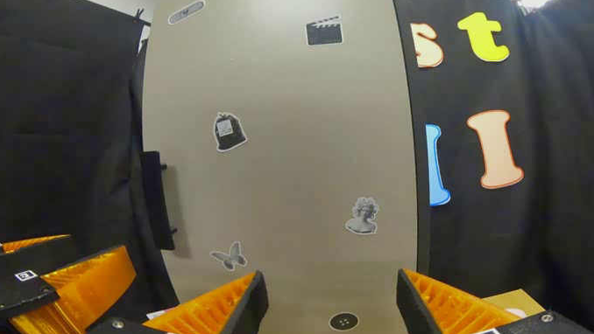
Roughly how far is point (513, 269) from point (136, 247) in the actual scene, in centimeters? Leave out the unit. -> 134.6
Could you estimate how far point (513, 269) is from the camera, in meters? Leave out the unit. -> 0.706
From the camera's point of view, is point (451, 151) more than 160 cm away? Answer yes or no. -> no
